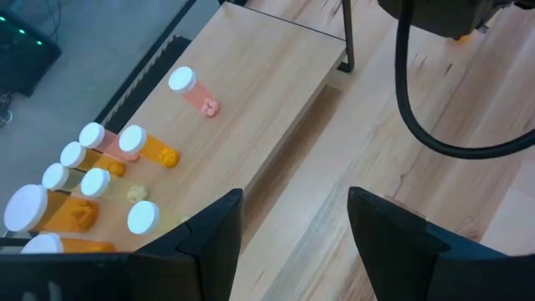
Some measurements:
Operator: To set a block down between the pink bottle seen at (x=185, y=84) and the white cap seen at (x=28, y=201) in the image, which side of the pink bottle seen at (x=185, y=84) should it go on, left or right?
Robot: left
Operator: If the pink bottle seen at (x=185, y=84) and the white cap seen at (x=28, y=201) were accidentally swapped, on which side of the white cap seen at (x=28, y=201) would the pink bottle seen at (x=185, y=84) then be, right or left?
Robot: left
